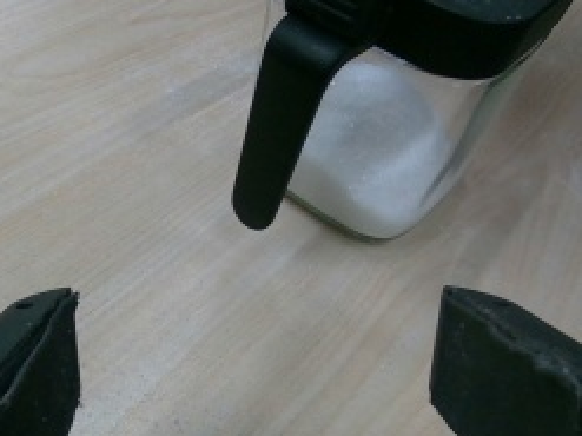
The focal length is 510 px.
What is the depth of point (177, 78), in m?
0.233
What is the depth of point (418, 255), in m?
0.183
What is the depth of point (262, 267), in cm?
17.2
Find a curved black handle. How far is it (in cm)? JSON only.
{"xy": [309, 50], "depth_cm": 12.0}
